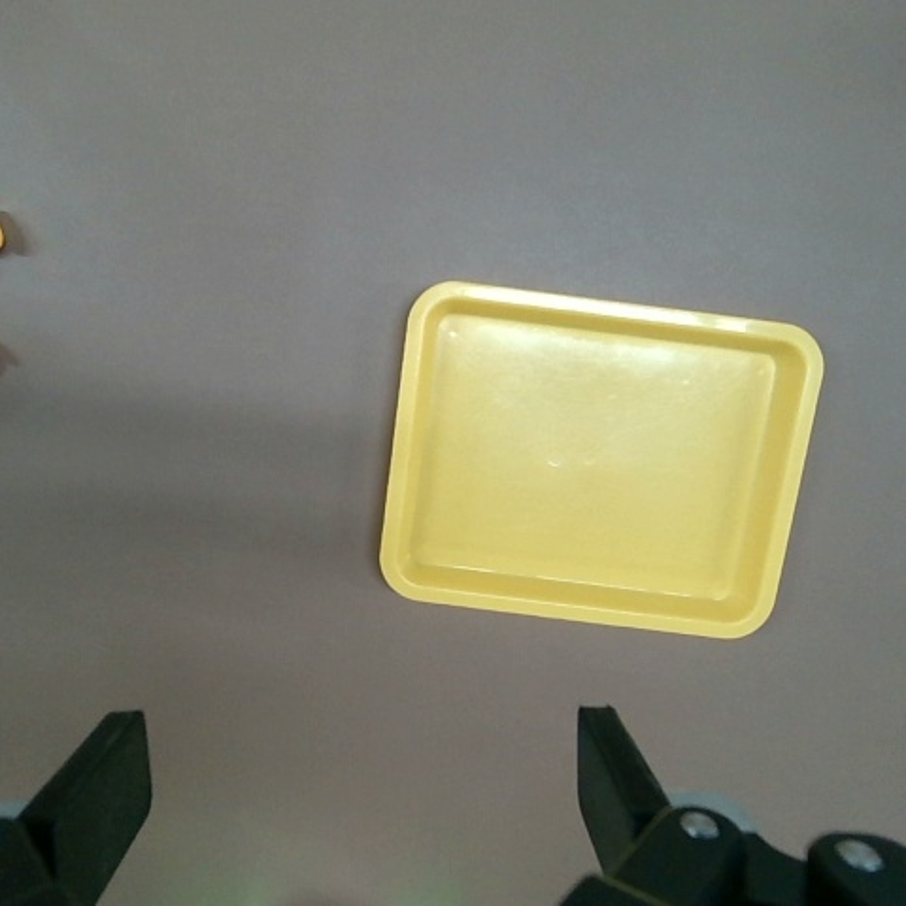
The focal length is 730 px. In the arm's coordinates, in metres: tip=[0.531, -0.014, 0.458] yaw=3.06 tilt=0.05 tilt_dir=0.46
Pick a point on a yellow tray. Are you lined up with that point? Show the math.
Yellow tray: at (404, 453)
Spot straight below the gripper: (417, 451)
Offset right in the picture ~ -0.011 m
Offset up in the picture ~ -0.001 m
Picture right, in the arm's axes = (cos(yaw), sin(yaw)) = (cos(3.06), sin(3.06)) = (-0.997, 0.082)
Picture up, in the arm's axes = (-sin(yaw), cos(yaw)) = (-0.082, -0.997)
Move = offset right * picture right + offset up * picture up = -0.011 * (-0.997, 0.082) + (-0.001) * (-0.082, -0.997) = (0.011, 0.000) m
New position = tip + move = (0.531, -0.014) + (0.011, 0.000) = (0.542, -0.014) m
Length of the move = sqrt(0.011**2 + 0.000**2) = 0.011 m
Lined up (within 0.02 m)? 0.011 < 0.02, so yes
